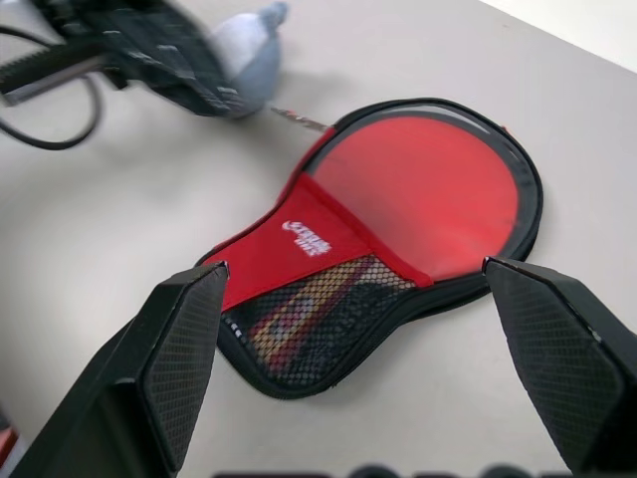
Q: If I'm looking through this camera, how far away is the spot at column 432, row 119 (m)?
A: 0.315
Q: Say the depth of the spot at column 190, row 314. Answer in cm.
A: 7.7
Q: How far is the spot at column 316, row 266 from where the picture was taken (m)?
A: 0.250
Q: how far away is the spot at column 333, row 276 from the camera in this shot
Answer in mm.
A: 247
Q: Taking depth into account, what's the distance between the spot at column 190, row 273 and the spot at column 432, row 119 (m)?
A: 0.276
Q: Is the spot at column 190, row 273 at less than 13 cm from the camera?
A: yes
